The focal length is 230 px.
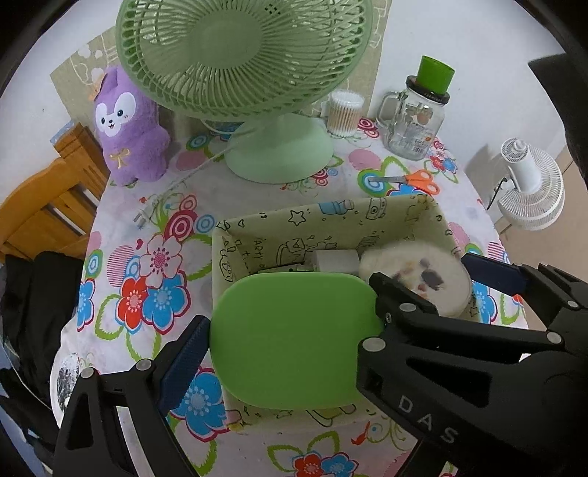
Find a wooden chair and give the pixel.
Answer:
(48, 205)

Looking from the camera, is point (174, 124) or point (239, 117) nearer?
point (239, 117)

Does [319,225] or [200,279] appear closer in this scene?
[319,225]

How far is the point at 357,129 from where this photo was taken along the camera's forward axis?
0.38 m

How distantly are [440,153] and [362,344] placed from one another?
47.0 cm

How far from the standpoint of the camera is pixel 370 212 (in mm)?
178

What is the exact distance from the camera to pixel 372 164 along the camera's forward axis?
13.06 inches

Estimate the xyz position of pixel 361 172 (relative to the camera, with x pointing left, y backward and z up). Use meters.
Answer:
(-0.100, -0.322, 0.130)

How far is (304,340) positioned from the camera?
0.344 feet

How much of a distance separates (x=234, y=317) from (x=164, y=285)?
0.19 metres

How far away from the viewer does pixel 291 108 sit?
0.647ft

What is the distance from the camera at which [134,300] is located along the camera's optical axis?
23.6cm

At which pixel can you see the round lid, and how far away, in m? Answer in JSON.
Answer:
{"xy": [422, 278], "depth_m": 0.128}

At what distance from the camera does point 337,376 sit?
9.8cm

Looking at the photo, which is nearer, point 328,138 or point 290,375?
point 290,375

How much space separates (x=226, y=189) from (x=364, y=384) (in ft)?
1.01

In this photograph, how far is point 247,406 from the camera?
0.13 meters

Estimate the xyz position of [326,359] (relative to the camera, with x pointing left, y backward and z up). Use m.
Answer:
(-0.015, -0.101, -0.050)

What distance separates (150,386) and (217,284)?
0.09 meters

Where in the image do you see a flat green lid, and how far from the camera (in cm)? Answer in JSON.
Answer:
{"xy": [290, 341], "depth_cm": 10.5}
